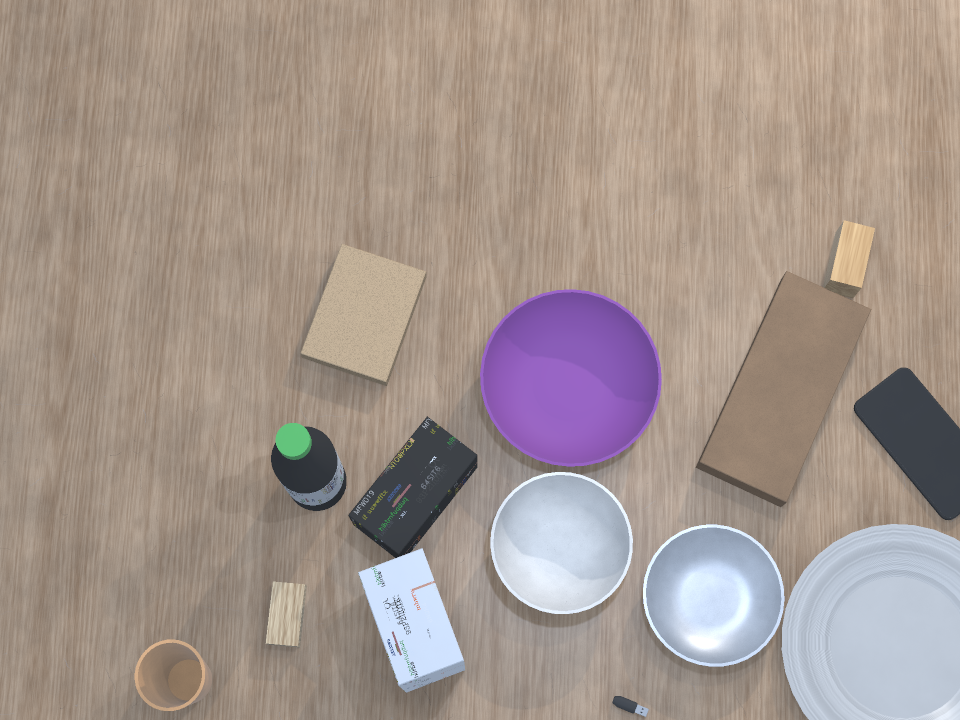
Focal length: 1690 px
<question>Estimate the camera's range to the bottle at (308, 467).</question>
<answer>Approximately 1.5 m</answer>
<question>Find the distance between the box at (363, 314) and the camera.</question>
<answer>Approximately 1.7 m</answer>
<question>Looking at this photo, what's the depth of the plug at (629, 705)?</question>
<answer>Approximately 1.6 m</answer>
